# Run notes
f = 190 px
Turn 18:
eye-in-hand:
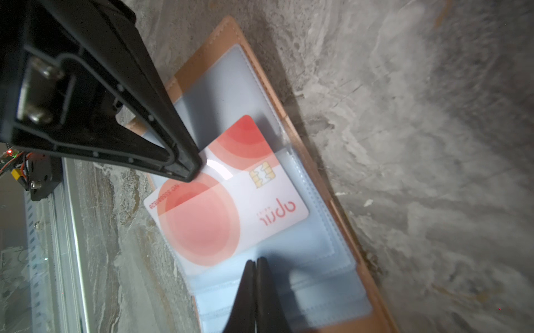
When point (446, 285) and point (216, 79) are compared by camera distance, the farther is point (216, 79).
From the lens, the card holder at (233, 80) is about 98 millimetres away.
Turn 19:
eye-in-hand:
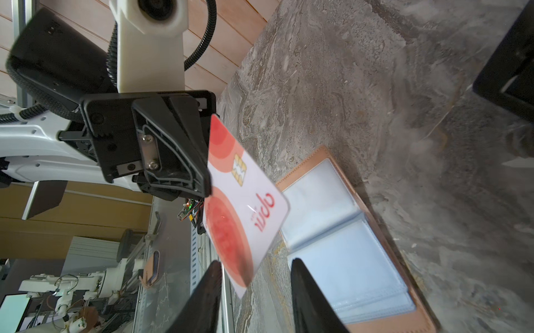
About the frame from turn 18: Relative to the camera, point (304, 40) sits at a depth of 101 millimetres.
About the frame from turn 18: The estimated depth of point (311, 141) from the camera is 96 millimetres.
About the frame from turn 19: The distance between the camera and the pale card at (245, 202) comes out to 78 millimetres.
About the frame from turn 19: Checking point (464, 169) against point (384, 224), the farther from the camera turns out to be point (384, 224).
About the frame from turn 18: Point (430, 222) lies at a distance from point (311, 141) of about 56 millimetres.
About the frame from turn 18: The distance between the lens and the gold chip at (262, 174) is 89 millimetres.
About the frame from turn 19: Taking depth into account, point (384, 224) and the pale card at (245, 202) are 149 millimetres apart.
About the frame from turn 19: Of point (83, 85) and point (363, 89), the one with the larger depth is point (363, 89).
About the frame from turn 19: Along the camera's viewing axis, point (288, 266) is 225 millimetres out.
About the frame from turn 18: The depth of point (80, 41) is 65 millimetres.
